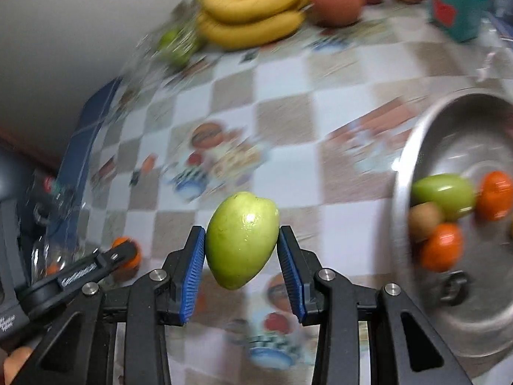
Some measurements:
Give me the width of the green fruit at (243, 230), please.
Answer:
0.034 m
